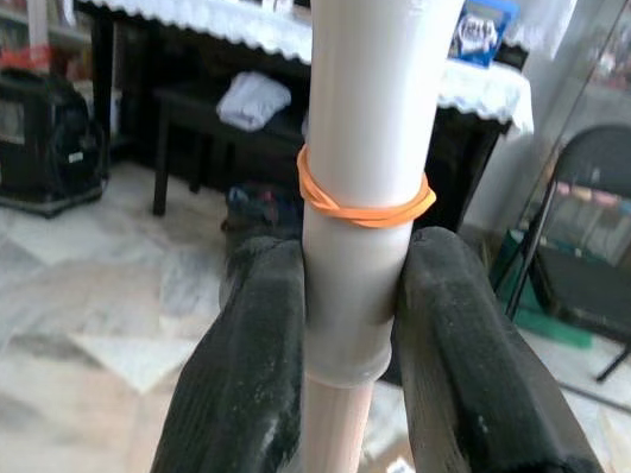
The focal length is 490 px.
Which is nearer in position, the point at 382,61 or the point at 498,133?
the point at 382,61

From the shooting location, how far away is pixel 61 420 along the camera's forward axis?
0.927 m

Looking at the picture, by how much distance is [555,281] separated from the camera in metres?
1.038

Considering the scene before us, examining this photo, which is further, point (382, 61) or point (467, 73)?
point (467, 73)

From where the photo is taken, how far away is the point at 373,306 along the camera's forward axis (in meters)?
0.093

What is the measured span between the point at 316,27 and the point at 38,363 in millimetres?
1148

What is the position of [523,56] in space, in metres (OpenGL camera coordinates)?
(0.621, 0.538, -1.436)

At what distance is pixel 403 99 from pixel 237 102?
4.489 ft

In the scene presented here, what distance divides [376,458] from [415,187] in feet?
3.385

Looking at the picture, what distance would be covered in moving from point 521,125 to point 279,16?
28.35 inches

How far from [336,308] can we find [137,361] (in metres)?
1.098

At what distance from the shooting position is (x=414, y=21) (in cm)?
6.6

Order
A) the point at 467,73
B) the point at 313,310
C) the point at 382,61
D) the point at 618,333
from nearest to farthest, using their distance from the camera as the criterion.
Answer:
the point at 382,61 → the point at 313,310 → the point at 618,333 → the point at 467,73

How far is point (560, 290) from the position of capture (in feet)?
3.285

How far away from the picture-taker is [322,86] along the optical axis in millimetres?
75

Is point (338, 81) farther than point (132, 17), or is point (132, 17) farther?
point (132, 17)

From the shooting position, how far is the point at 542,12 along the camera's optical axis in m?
1.364

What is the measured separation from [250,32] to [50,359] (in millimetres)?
989

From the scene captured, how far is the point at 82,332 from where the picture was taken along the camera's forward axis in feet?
3.659

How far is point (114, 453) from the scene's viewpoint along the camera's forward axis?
2.946 ft

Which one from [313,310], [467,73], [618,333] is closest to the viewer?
[313,310]

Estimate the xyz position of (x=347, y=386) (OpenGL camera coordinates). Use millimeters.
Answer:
(7, -33, -106)

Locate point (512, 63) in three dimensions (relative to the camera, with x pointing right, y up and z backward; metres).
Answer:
(0.592, 0.519, -1.444)
